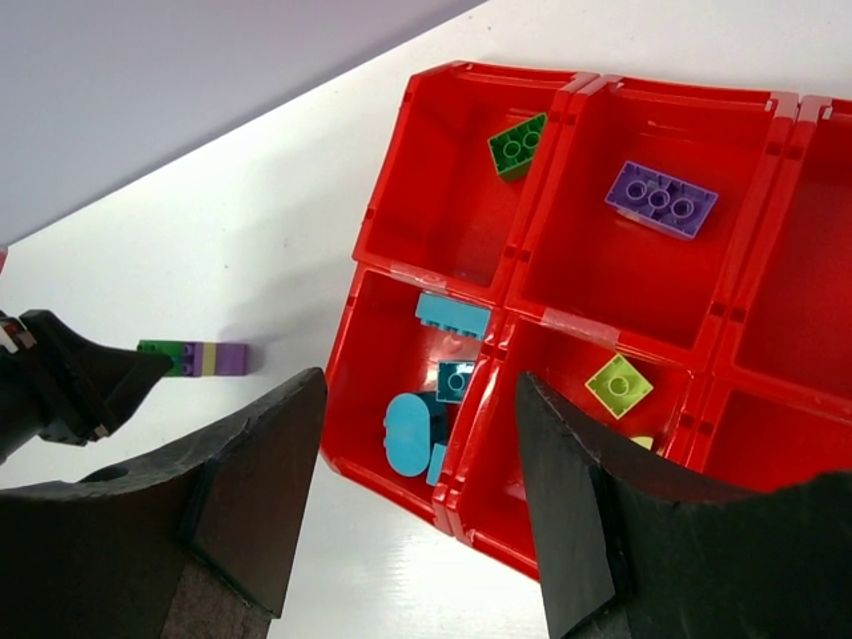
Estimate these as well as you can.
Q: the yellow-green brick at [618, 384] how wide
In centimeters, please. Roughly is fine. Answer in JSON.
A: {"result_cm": 3}
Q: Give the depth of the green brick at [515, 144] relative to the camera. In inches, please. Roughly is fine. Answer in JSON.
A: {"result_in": 15}
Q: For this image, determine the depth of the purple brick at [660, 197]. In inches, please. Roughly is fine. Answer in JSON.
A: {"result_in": 14}
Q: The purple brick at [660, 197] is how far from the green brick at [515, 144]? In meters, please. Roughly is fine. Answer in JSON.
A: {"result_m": 0.11}
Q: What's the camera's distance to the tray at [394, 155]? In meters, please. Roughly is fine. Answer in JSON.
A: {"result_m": 0.37}
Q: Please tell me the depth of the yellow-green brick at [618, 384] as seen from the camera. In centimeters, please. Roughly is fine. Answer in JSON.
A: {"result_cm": 35}
